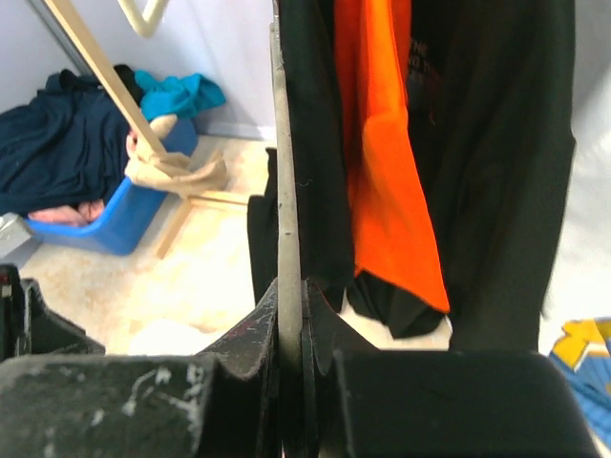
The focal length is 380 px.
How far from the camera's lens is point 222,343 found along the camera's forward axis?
0.268ft

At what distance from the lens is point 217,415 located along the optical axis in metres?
0.031

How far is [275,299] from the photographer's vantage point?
4.51 inches

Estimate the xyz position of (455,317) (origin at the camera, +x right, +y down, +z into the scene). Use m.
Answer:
(0.131, 0.074, 0.324)

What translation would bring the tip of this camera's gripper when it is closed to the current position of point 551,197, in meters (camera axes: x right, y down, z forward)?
(0.130, -0.038, 0.041)

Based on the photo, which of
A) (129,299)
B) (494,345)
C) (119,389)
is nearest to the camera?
(119,389)

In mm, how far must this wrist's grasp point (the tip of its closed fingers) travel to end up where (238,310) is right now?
487

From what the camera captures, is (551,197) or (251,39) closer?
(551,197)

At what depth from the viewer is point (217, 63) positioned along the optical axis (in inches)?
30.28

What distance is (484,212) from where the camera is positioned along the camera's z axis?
253mm

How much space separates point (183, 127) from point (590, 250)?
2.467 ft

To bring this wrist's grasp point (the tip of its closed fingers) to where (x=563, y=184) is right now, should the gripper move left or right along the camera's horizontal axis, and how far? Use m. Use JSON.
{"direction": "right", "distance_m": 0.132}

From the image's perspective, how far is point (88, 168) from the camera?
0.703 meters

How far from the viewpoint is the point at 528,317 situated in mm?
253

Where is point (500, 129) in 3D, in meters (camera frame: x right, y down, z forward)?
(0.110, -0.058, 0.208)

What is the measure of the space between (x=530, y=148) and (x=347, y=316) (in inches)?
16.74

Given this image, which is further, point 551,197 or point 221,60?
point 221,60

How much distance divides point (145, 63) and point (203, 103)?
0.581 feet

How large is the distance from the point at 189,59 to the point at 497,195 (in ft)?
2.426

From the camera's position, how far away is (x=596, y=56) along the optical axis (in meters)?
0.177

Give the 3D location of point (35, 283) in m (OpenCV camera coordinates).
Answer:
(-0.256, 0.049, 0.352)

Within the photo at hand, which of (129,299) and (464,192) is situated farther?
(129,299)

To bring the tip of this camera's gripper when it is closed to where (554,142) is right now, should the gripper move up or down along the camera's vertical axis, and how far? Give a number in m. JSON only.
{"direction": "up", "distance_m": 0.062}

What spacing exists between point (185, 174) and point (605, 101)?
2.037ft

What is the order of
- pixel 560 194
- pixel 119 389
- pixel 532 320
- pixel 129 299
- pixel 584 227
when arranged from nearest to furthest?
pixel 119 389 < pixel 560 194 < pixel 584 227 < pixel 532 320 < pixel 129 299

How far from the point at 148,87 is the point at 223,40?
0.198m

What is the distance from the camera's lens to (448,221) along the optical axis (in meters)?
0.310
